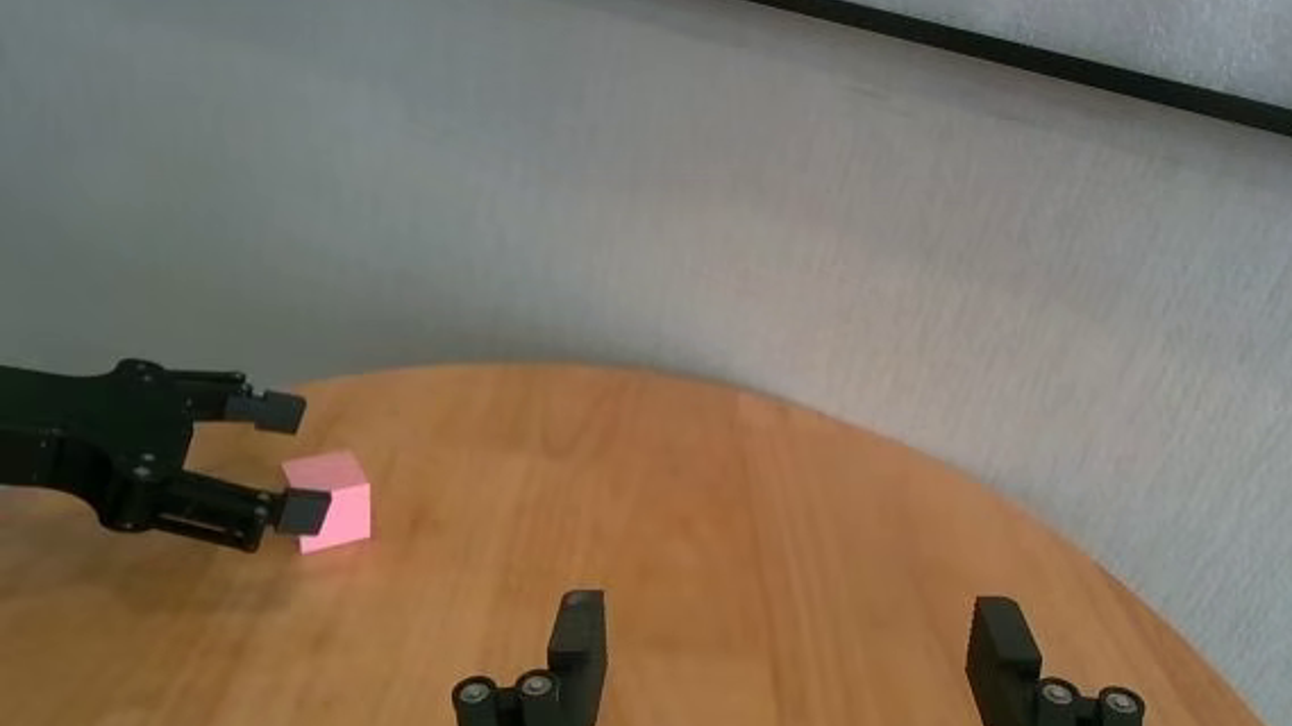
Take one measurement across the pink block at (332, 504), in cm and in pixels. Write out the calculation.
Actual size ≈ 4.1 cm
Edge pixels: (322, 454), (340, 542)
Size in pixels = sqrt((340 - 322)^2 + (542 - 454)^2) = 90 px
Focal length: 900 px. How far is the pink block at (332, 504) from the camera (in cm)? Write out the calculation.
Distance from the camera = focal length * actual size / size in pixels = 900 * 4.1 / 90 = 41.0 cm
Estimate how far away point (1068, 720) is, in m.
0.13
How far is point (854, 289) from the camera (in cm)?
55.5
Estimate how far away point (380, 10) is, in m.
0.62
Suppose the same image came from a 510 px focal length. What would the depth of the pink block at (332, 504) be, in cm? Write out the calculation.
Distance from the camera = focal length * actual size / size in pixels = 510 * 4.1 / 90 = 23.2 cm
